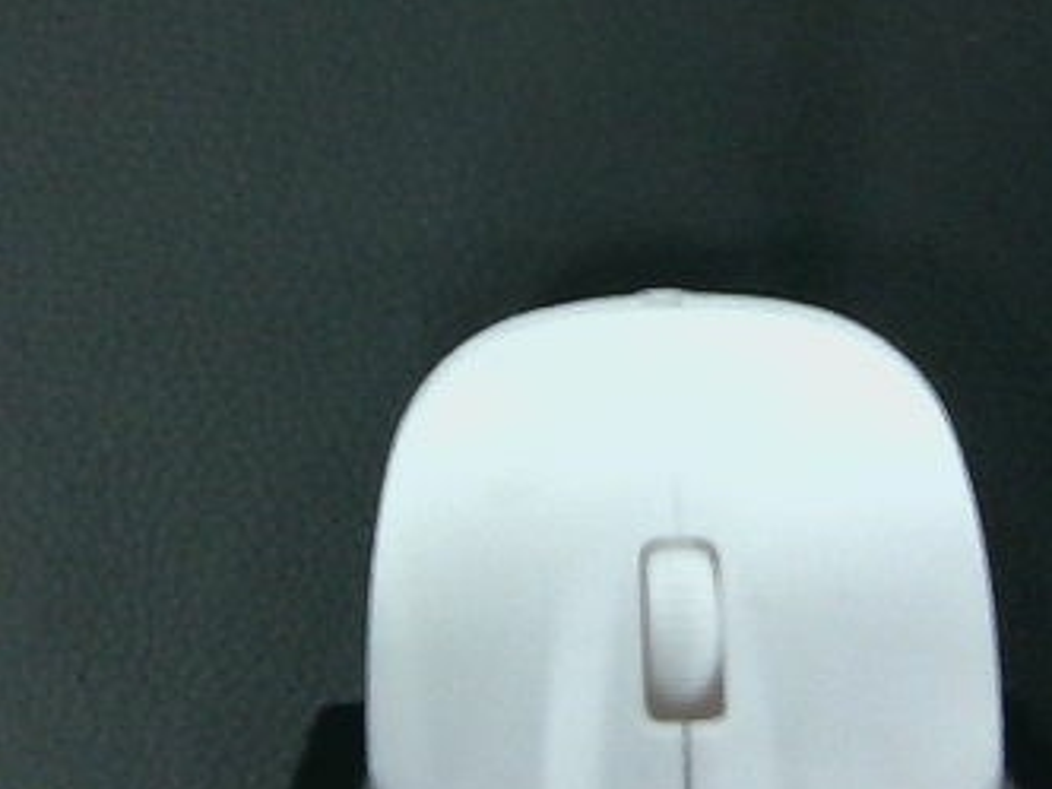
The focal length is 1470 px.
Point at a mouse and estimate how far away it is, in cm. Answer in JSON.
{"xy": [686, 743], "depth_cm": 13.4}
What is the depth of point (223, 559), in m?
0.16
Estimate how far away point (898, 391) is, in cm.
13.8
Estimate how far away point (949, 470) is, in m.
0.14
